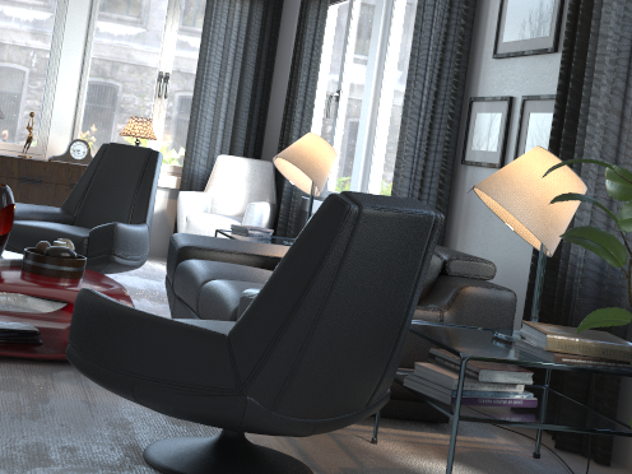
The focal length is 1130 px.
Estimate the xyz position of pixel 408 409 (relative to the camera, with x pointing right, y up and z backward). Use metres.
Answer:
(0.33, -0.61, -4.16)

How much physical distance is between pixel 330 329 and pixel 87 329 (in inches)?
26.7

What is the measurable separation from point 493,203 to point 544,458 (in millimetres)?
879

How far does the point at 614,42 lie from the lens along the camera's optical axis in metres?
4.06

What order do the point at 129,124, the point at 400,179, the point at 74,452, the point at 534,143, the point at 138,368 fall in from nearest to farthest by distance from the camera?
the point at 138,368 < the point at 74,452 < the point at 534,143 < the point at 400,179 < the point at 129,124

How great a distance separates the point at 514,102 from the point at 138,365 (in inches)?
107

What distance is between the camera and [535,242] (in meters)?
3.74

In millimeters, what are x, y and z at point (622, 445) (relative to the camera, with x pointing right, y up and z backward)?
(1037, -700, -4037)

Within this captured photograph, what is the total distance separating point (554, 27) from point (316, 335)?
2470 millimetres

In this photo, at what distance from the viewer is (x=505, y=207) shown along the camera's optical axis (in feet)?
11.4

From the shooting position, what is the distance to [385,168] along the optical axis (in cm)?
670

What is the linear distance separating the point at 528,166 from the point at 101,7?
17.5 feet

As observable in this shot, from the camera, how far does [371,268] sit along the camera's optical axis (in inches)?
110

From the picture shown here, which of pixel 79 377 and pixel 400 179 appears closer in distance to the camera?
pixel 79 377

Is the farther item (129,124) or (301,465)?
(129,124)

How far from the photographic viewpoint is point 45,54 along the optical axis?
808 centimetres

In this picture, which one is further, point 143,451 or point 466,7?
point 466,7

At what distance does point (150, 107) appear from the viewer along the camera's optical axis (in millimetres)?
8339

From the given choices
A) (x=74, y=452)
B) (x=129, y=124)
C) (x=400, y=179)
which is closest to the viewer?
(x=74, y=452)

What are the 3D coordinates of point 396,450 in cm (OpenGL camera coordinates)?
(25, -67, -371)

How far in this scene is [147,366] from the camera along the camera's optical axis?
2.87 meters

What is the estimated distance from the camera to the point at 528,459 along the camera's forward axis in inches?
153

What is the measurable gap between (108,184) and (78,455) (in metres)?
3.18
